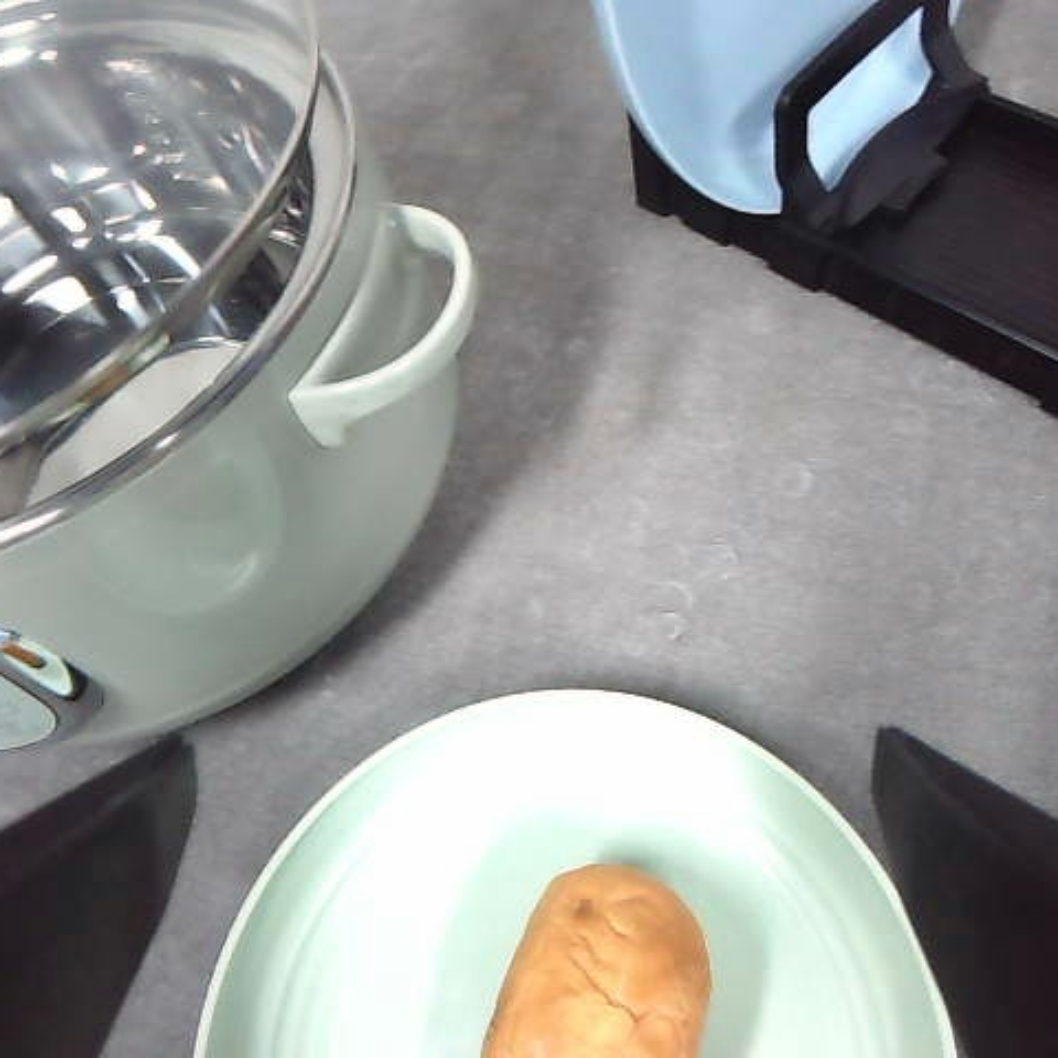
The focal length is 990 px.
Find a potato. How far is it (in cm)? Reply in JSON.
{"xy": [602, 970], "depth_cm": 24.3}
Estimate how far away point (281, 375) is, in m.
0.262
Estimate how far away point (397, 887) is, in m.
0.309
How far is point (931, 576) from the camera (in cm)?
33.9
